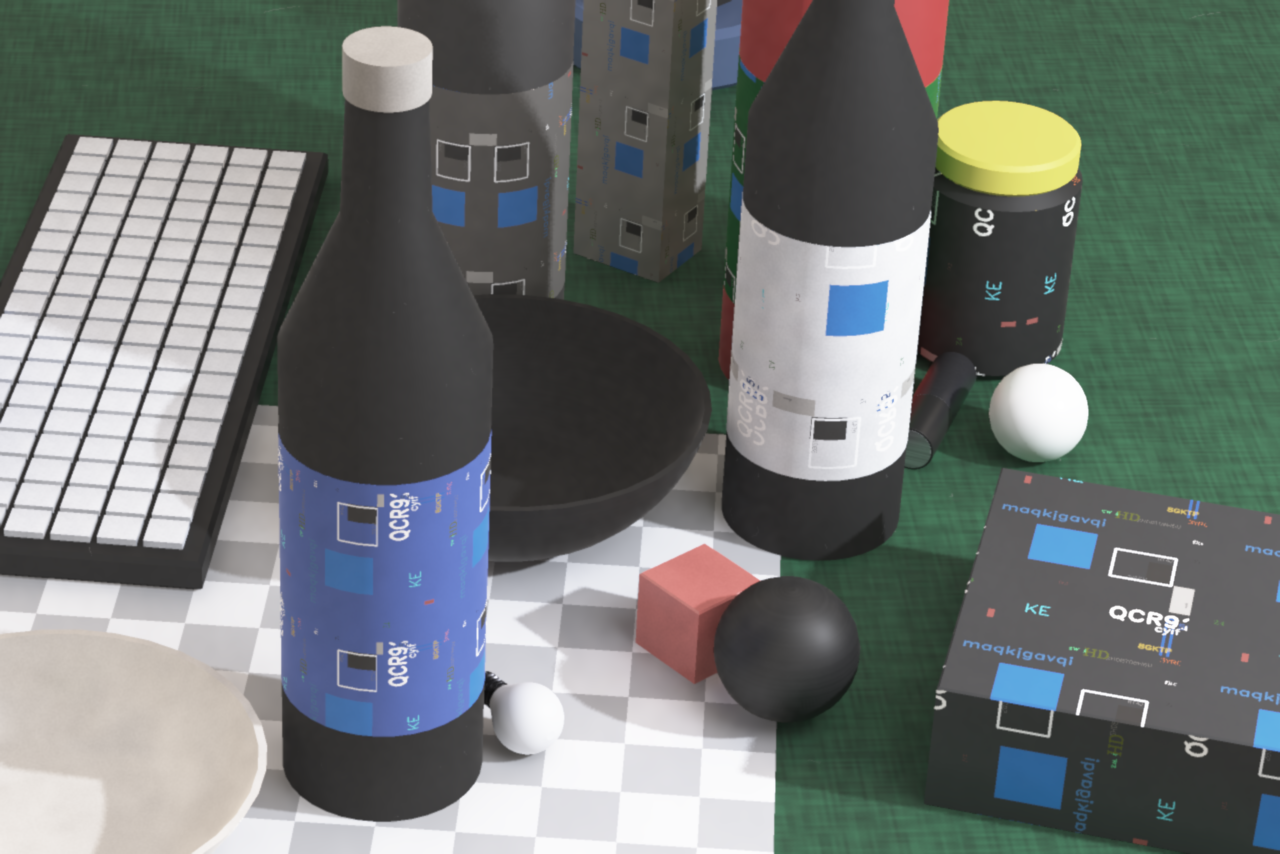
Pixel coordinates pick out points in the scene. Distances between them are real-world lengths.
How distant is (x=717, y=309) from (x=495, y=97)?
20.0 cm

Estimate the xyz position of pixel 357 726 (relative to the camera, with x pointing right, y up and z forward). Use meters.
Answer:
(-0.103, -0.109, 1.271)

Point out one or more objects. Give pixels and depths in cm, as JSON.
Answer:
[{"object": "cube", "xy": [687, 608], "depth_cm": 136.1}, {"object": "jar", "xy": [1000, 236], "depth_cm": 153.6}]

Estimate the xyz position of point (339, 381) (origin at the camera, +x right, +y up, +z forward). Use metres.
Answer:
(-0.103, 0.016, 1.196)

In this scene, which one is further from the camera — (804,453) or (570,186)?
(570,186)

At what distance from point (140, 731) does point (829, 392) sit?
1.016ft

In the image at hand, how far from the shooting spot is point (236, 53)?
182.6 centimetres

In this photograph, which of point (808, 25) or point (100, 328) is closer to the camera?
point (808, 25)

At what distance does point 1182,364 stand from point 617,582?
0.32 metres

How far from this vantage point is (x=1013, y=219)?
1.53 m

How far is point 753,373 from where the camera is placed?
1.42 metres

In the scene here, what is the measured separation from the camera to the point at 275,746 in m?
1.33

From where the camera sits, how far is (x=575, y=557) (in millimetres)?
1446

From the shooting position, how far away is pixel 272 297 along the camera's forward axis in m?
1.59

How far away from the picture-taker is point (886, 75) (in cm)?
135.0

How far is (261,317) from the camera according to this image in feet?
5.15

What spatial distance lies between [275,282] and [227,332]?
0.176 ft

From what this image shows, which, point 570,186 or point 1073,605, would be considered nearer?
point 1073,605
